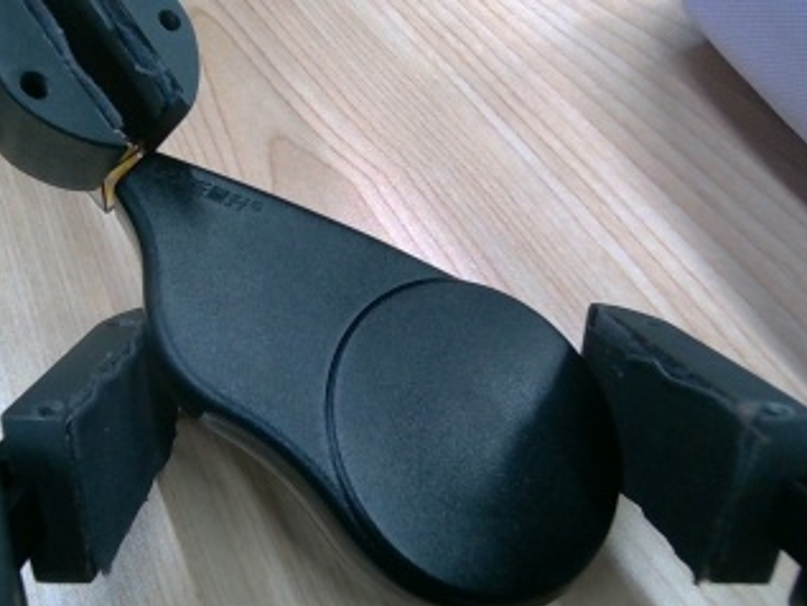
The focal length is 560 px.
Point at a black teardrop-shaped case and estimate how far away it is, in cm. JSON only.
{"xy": [365, 408], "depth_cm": 7.0}
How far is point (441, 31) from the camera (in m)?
0.159
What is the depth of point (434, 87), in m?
0.147
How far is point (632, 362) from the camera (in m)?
0.074
